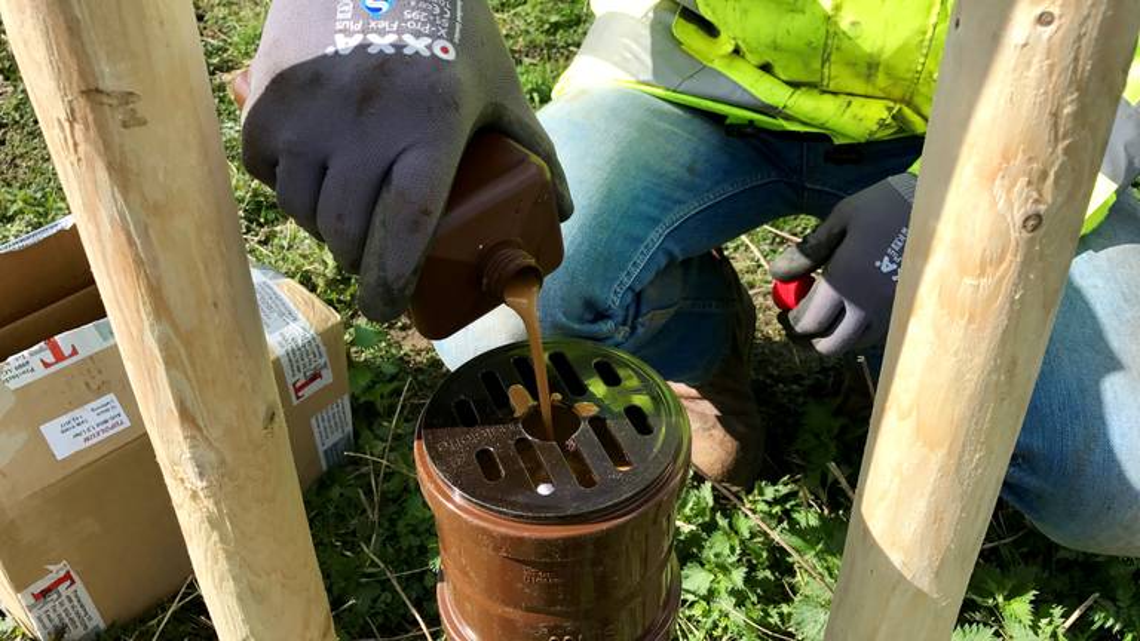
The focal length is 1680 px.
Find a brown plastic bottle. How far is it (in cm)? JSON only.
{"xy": [487, 236], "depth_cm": 76.9}
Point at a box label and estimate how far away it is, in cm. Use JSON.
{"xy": [291, 340], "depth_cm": 107.2}
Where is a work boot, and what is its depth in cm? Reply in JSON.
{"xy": [726, 407], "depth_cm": 114.5}
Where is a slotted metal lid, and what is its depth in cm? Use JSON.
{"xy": [588, 419], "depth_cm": 79.4}
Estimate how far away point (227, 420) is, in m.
0.76
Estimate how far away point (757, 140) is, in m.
1.06
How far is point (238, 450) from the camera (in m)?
0.77
